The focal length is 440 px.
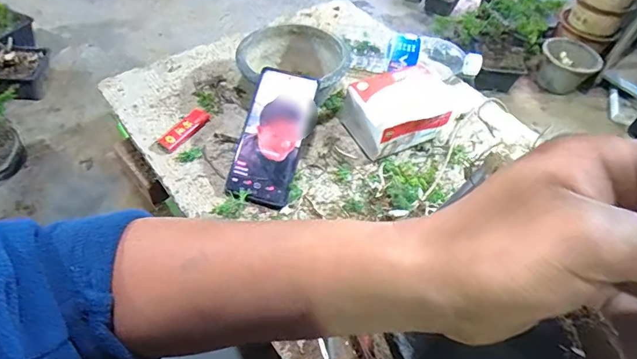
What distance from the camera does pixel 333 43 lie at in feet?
2.056

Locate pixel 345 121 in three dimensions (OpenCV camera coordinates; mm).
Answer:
(37, -81, 614)

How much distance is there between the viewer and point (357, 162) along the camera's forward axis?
58.6 centimetres

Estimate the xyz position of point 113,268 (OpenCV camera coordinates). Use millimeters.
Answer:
(-117, 51, 248)

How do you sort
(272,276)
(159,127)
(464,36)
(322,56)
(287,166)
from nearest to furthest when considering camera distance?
(272,276) → (287,166) → (159,127) → (322,56) → (464,36)

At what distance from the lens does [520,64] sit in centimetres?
163.2

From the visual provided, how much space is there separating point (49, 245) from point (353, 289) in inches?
7.36

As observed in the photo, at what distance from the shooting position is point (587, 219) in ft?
0.493

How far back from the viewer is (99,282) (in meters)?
0.245

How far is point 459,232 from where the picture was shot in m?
0.174

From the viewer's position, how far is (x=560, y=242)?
15.2 centimetres

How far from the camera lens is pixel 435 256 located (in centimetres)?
17.8

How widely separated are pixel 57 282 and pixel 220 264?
0.094m

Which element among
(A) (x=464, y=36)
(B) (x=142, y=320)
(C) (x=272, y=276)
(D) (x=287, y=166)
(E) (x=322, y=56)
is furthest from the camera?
(A) (x=464, y=36)

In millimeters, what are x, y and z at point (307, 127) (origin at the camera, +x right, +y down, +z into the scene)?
(-14, -65, 542)

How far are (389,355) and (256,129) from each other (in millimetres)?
314

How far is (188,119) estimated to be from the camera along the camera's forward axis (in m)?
0.597

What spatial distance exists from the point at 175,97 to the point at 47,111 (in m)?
1.137

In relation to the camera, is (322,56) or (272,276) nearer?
(272,276)

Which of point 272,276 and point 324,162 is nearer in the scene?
point 272,276

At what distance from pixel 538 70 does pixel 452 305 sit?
184.4 centimetres

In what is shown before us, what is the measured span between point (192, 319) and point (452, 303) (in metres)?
0.145

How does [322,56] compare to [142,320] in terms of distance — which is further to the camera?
[322,56]
